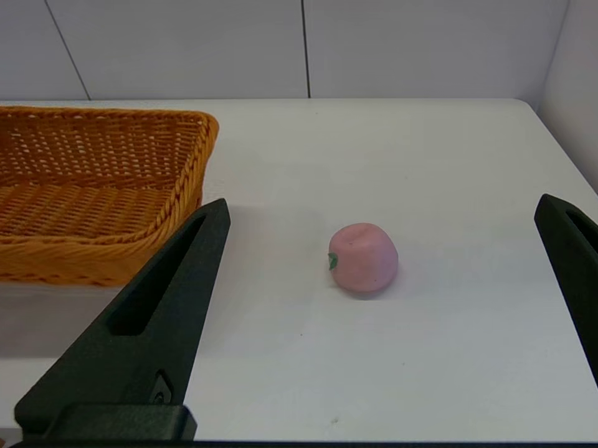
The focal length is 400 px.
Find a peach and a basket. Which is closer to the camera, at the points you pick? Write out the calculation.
Peach: at (364, 259), depth: about 32.7 cm
Basket: at (73, 181), depth: about 45.2 cm
Comparison: 32.7 < 45.2
Closer: peach
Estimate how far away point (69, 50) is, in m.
0.645
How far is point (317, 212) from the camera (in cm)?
44.5
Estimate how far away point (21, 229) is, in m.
0.402
